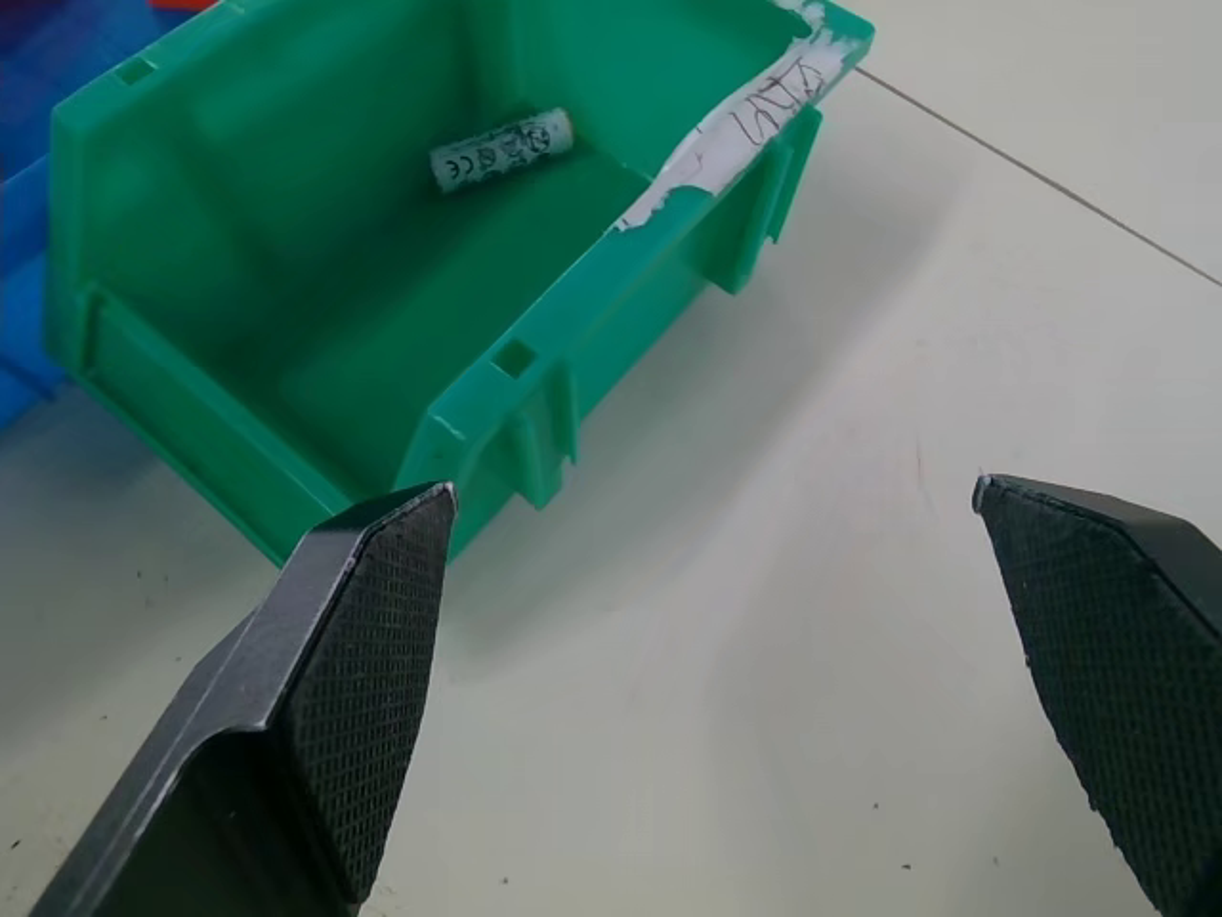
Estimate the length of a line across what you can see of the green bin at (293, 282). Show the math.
Physical size: about 19.1 cm
Opposite edges: (46, 282), (745, 282)
Apparent size = 745 - 46 = 699 px
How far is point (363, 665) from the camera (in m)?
0.070
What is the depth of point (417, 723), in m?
0.082
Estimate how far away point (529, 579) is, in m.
0.200
